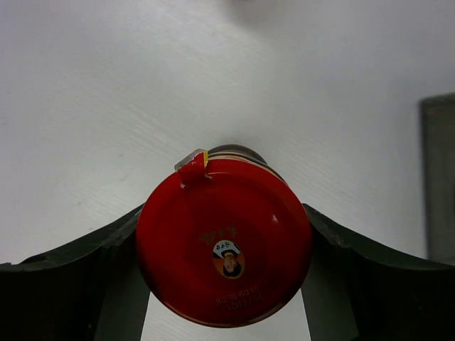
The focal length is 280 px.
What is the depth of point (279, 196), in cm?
9.5
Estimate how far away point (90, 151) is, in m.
0.238
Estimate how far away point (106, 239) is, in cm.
9.2
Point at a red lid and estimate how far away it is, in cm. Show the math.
Location: (223, 238)
Opposite edges: (162, 181), (284, 303)
Size in the image = √((284 - 162)² + (303 - 181)²) = 173 px
Physical size ≈ 6.2 cm
Distance = focal length × physical size / size in the image = 280 × 6.2 / 173 = 10.0 cm
